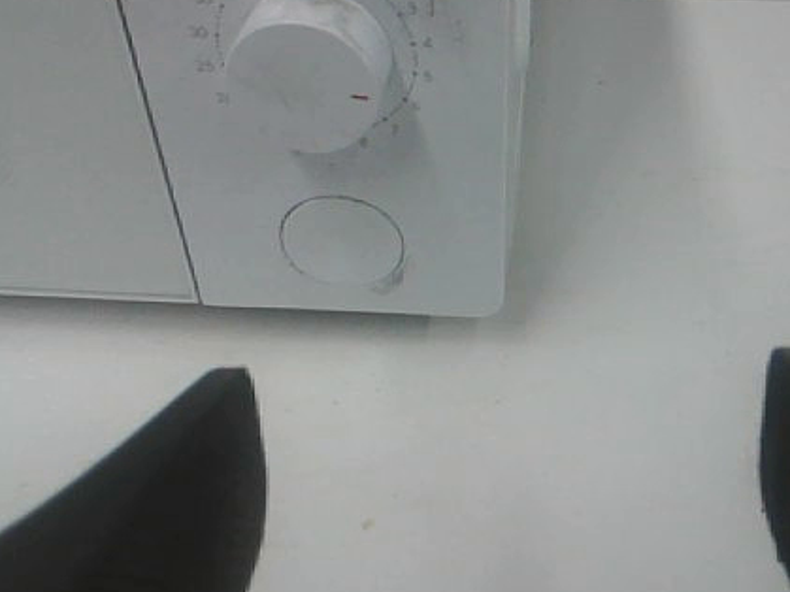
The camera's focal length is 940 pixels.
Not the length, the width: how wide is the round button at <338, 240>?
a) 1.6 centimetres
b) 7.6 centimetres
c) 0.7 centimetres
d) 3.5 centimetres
d) 3.5 centimetres
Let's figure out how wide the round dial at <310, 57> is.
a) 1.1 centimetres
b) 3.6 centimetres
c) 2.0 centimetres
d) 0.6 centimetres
b) 3.6 centimetres
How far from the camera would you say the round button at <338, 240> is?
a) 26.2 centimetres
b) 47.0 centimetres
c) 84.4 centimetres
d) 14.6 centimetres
a) 26.2 centimetres
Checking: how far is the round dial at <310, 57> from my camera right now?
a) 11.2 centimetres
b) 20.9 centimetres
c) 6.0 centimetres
b) 20.9 centimetres
